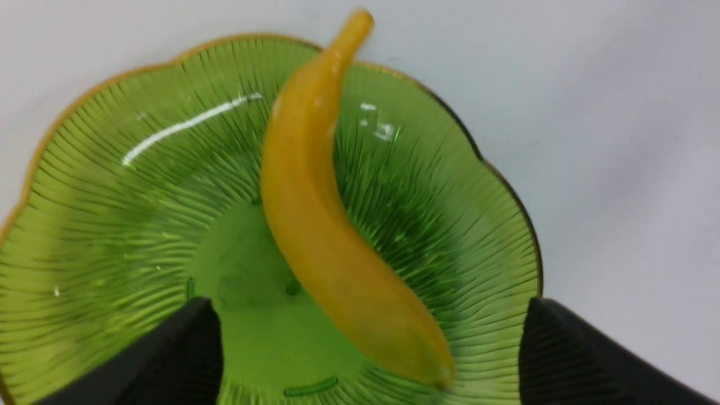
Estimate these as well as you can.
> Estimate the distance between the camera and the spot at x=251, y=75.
29.1 cm
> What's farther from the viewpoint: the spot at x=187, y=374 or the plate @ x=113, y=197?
the plate @ x=113, y=197
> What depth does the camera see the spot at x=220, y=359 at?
11.6 cm
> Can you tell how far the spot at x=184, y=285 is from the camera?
28.1 cm
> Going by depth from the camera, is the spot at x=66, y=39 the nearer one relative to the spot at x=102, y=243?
no
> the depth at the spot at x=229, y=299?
28.5 cm
